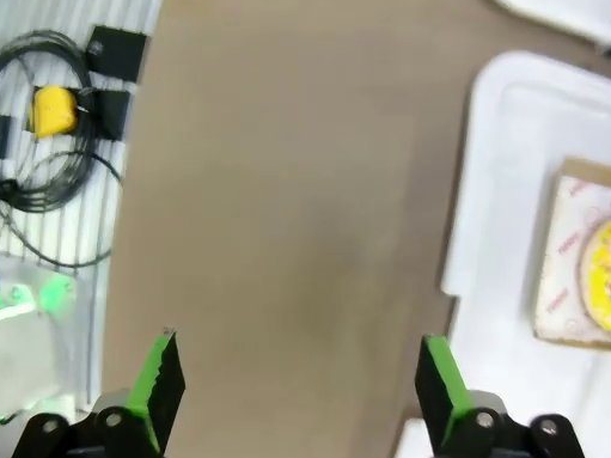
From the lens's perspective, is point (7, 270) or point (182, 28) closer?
point (182, 28)

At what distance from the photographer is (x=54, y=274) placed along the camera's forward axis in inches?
18.89

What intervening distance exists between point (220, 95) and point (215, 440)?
0.279m

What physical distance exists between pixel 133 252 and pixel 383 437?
24.8 centimetres

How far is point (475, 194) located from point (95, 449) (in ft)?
0.865

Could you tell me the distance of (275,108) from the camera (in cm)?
30.8

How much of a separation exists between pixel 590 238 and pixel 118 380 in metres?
0.403

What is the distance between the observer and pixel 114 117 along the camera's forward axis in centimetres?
45.9

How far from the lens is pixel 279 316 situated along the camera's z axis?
1.041ft

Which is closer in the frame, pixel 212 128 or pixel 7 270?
pixel 212 128

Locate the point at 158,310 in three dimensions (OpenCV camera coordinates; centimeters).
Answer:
(-11.5, 6.4, 32.5)

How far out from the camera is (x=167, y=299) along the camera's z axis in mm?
323

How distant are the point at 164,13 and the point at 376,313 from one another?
0.289 metres

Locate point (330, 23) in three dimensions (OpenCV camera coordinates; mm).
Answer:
(20, -154, 301)

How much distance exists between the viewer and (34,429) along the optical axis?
3.14 inches

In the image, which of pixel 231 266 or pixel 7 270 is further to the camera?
pixel 7 270

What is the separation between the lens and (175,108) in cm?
31.4

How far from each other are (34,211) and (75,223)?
66 mm

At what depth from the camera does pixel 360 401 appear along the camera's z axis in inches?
12.50

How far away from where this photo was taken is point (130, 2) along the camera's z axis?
1.493 feet

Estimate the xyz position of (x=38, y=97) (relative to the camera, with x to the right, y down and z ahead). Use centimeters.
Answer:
(-31.8, -15.8, 43.5)
